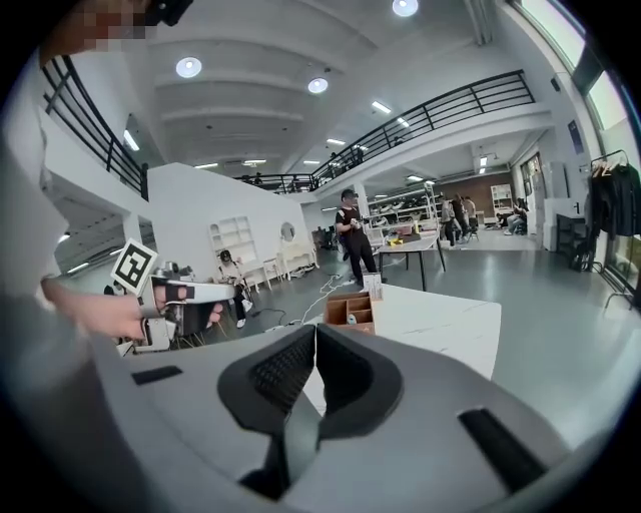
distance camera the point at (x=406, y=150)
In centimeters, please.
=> The point at (x=406, y=150) sits about 303.8 cm away.
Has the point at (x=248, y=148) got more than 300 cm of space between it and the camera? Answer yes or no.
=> yes
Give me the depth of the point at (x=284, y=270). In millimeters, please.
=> I'd estimate 3984 mm.
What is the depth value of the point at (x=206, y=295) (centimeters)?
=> It's roughly 18.7 cm from the lens.
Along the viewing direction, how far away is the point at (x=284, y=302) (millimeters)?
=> Looks like 2655 mm.
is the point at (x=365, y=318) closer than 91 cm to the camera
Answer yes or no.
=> yes
